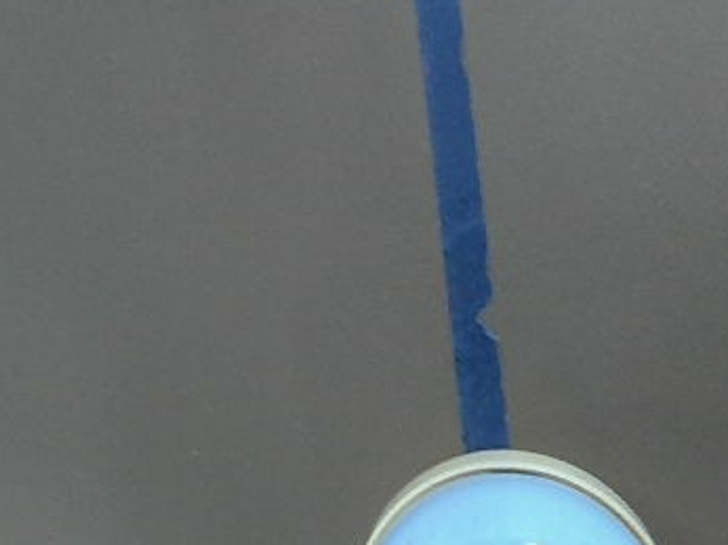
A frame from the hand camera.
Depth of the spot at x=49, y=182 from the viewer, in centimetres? 22.8 centimetres
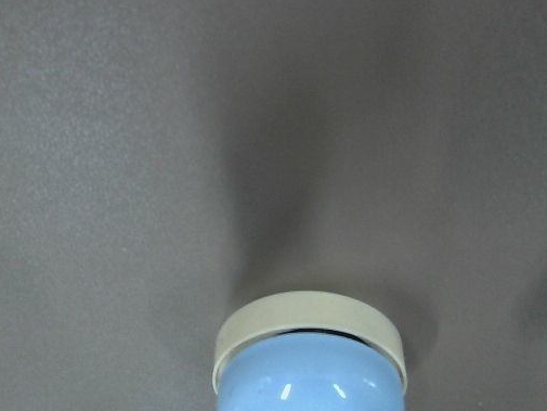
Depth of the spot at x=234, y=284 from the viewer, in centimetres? 16.3 centimetres
